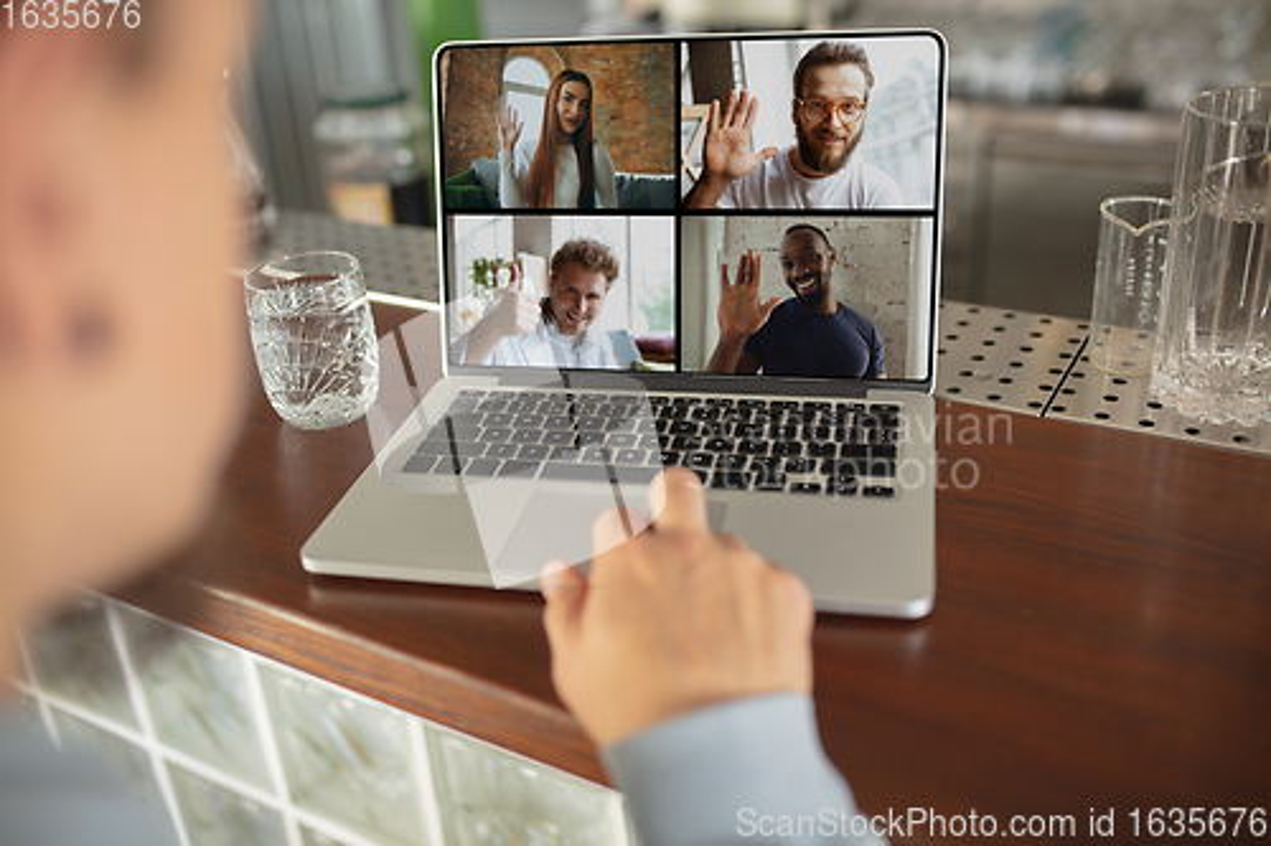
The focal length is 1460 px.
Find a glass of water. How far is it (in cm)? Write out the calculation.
Location: (313, 339)
Edge pixels: (296, 255), (331, 425)
Apparent size = sqrt((331 - 296)**2 + (425 - 255)**2) = 174 px
Real size ~ 9.8 cm
Depth = focal length * real size / apparent size = 1460 * 9.8 / 174 = 82.2 cm
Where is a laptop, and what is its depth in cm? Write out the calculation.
Location: (674, 311)
Edge pixels: (339, 575), (944, 82)
Apparent size = sqrt((944 - 339)**2 + (575 - 82)**2) = 780 px
Real size ~ 42.0 cm
Depth = focal length * real size / apparent size = 1460 * 42.0 / 780 = 78.6 cm
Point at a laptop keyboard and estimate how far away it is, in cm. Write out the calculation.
Location: (667, 440)
Edge pixels: (428, 435), (896, 445)
Apparent size = sqrt((896 - 428)**2 + (445 - 435)**2) = 468 px
Real size ~ 24.4 cm
Depth = focal length * real size / apparent size = 1460 * 24.4 / 468 = 76.1 cm
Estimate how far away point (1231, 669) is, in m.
0.622
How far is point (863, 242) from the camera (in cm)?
78.2
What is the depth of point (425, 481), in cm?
74.7
